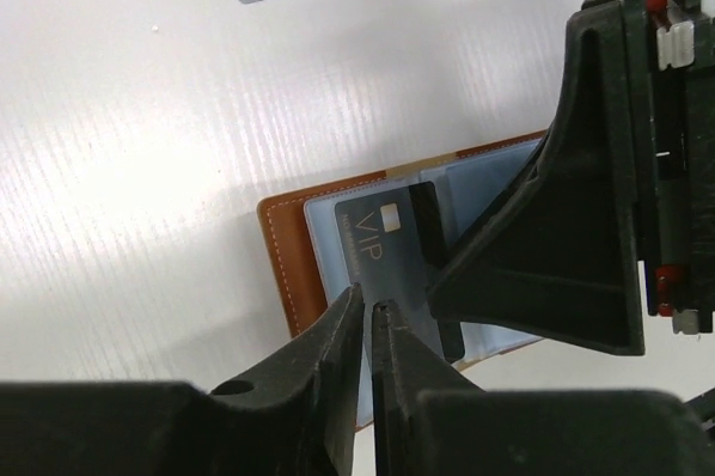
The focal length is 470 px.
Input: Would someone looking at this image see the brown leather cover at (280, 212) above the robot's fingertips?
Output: Yes.
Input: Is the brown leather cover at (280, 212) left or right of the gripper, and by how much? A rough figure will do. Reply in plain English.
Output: Approximately 4 cm left.
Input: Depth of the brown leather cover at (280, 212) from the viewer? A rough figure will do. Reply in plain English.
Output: About 20 cm from the camera.
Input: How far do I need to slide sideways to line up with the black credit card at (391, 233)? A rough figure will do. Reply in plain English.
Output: From here, 1 cm right.
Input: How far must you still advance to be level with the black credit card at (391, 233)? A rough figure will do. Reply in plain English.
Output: 5 cm ahead.
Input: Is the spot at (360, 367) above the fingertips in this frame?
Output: No.
